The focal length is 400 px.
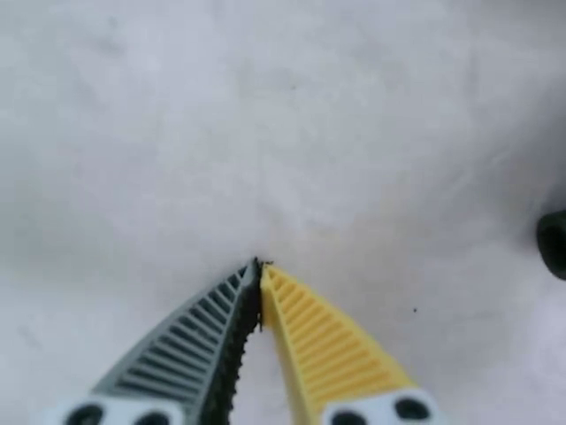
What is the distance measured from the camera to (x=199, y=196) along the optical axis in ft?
0.431

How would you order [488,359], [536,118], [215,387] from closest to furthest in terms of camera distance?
1. [215,387]
2. [536,118]
3. [488,359]

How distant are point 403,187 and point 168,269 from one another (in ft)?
0.275

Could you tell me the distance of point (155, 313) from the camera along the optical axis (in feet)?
0.468

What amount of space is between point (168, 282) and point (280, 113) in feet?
0.227

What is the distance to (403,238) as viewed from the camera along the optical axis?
5.23 inches

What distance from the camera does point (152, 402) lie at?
0.076 m

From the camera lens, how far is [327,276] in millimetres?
137

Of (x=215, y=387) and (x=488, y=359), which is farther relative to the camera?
(x=488, y=359)

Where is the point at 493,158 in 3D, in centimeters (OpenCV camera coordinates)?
(6.5, -1.7, 12.5)

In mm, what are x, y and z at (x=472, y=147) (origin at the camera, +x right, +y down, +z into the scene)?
(58, -20, 124)

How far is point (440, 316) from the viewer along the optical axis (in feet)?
0.457

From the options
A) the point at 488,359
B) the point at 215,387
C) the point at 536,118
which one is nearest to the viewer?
the point at 215,387

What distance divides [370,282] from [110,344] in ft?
0.317

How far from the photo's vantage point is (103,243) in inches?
5.38

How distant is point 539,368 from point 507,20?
4.62 inches

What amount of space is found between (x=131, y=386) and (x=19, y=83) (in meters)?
0.099

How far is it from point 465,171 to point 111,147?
0.112 metres

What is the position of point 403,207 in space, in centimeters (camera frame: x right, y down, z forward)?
(3.9, -0.2, 13.0)

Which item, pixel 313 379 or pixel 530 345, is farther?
pixel 530 345

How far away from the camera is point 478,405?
0.487 feet

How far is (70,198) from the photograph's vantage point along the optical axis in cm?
13.3

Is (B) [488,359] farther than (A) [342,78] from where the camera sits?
Yes
